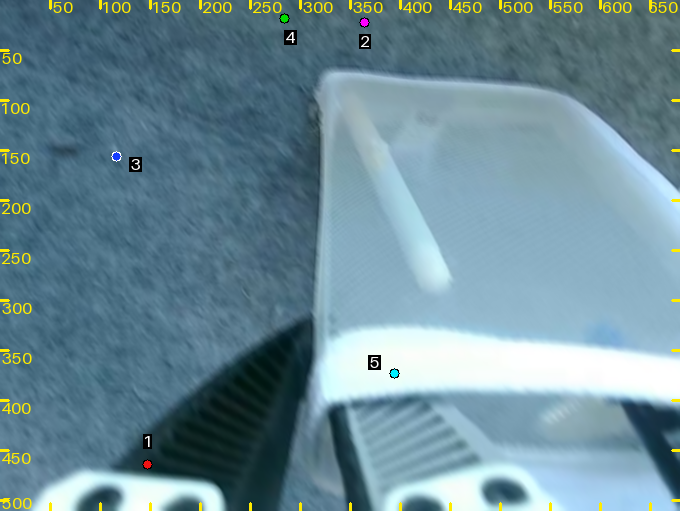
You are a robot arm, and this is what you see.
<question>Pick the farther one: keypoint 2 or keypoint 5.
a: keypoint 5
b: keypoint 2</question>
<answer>b</answer>
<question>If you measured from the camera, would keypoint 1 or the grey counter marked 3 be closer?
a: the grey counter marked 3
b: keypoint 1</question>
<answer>b</answer>
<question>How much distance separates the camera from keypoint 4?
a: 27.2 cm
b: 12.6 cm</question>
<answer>a</answer>
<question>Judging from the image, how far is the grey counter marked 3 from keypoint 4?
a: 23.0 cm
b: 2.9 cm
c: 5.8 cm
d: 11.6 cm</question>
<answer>d</answer>
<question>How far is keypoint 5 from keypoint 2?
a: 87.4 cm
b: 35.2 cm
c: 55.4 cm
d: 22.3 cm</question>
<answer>d</answer>
